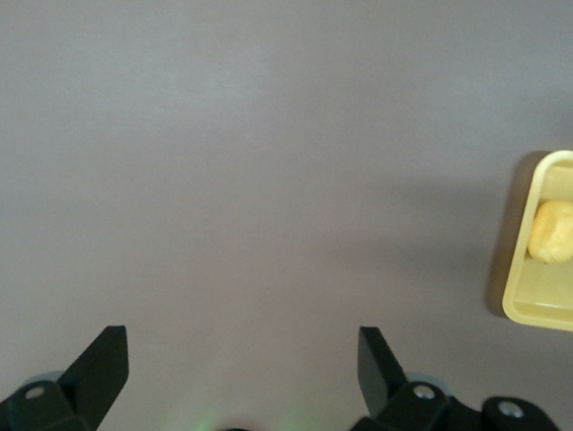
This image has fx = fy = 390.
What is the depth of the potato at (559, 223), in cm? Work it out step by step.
Actual size ≈ 9.2 cm
Endpoints: (547, 262), (567, 201)
Apparent size = √((567 − 547)² + (262 − 201)²) = 64 px
Distance from the camera = focal length × actual size / apparent size = 390 × 9.2 / 64 = 56.1 cm
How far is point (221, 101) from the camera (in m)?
0.599
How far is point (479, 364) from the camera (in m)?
0.625
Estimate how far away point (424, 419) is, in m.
0.094
